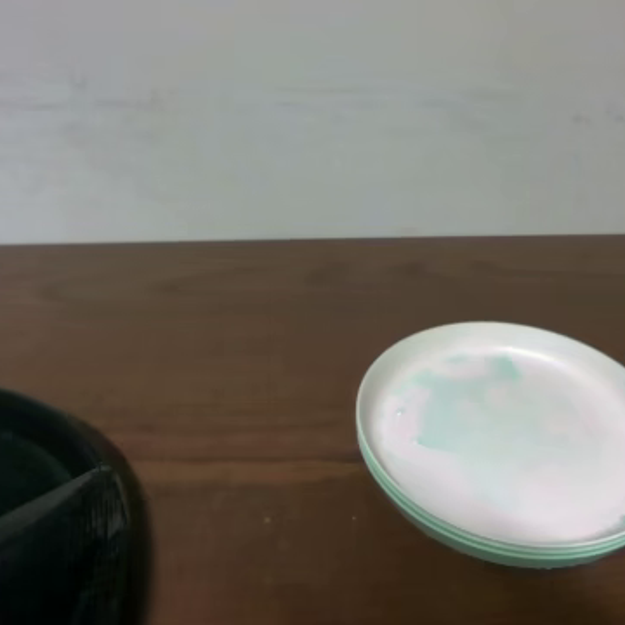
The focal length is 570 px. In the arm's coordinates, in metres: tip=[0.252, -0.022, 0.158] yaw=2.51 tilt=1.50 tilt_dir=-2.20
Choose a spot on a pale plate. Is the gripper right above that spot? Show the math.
Pale plate: pixel (518, 436)
Where the gripper would land: below the image
Gap right in the image: about 0.073 m
Gap up in the image: about 0.200 m
Image right, in the arm's axes = (cos(yaw), sin(yaw)) = (cos(2.51), sin(2.51)) = (-0.807, 0.590)
Image up, in the arm's axes = (-sin(yaw), cos(yaw)) = (-0.590, -0.807)
Move = gap right * image right + gap up * image up = 0.073 * (-0.807, 0.590) + 0.200 * (-0.590, -0.807) = (-0.177, -0.118) m
Goal = tip + move = (0.252, -0.022) + (-0.177, -0.118) = (0.075, -0.140) m
Length of the move = sqrt((-0.177)^2 + (-0.118)^2) = 0.213 m
Lined up (within 0.02 m)? 0.213 >= 0.02, so no
